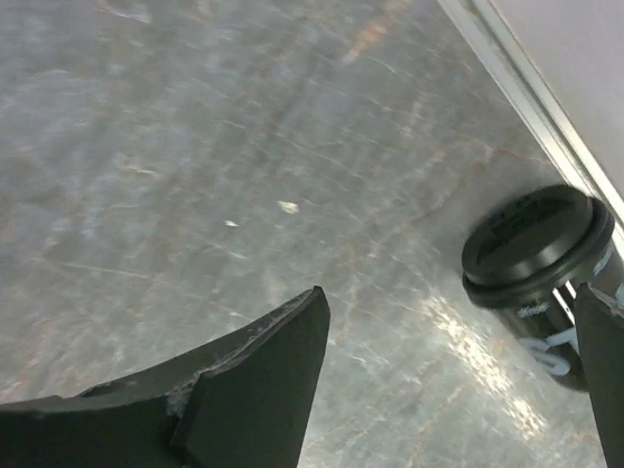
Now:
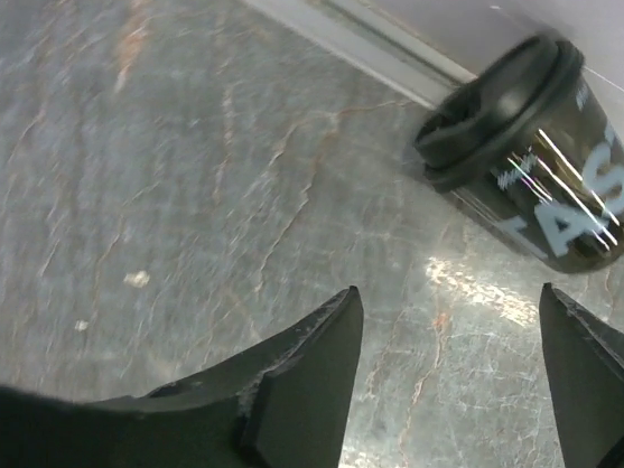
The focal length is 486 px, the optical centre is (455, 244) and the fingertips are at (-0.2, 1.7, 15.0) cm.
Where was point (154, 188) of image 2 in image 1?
[334, 144]
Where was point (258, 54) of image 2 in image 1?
[457, 81]
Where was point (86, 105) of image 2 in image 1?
[318, 64]
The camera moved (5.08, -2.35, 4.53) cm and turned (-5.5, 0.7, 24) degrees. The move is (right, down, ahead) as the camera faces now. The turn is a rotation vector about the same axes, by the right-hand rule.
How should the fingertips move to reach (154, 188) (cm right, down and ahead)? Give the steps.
Match in image 1: (334, 144)
Lens distortion: small
With the camera's turn undone = (334, 144) rotated by (5.5, -0.7, -24) degrees = (285, 156)
Disparity in x = 285 − 154 = 131 px
Pixels from centre = 285 − 455 = -170 px
Depth = (focal length × move right − pixels from centre × move ahead) ÷ disparity = (486 × 5.08 − (-170) × 4.53) ÷ 131 = (2468.88 − (-770.1)) ÷ 131 = 3238.98 ÷ 131 = 24.7 cm
Right of the camera ≈ -15.5 cm
Down from the camera ≈ -2.9 cm
Offset = (right, down, depth) − fingertips = (-15.5, -2.9, 24.7) − (-0.2, 1.7, 15.0) = (-15.3, -4.6, 9.7) cm
Between the fingers? no
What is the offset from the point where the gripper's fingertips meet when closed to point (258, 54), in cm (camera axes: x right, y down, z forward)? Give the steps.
Match in image 1: (457, 81)
Lens distortion: small
With the camera's turn undone = (457, 81) rotated by (5.5, -0.7, -24) degrees = (372, 44)
Disparity in x = 372 − 258 = 114 px
Pixels from centre = 372 − 455 = -83 px
Depth = (focal length × move right − pixels from centre × move ahead) ÷ disparity = (486 × 5.08 − (-83) × 4.53) ÷ 114 = (2468.88 − (-375.99)) ÷ 114 = 2844.87 ÷ 114 = 25.0 cm
Right of the camera ≈ -10.3 cm
Down from the camera ≈ -9.9 cm
Offset = (right, down, depth) − fingertips = (-10.3, -9.9, 25.0) − (-0.2, 1.7, 15.0) = (-10.1, -11.6, 10.0) cm
Between the fingers? no
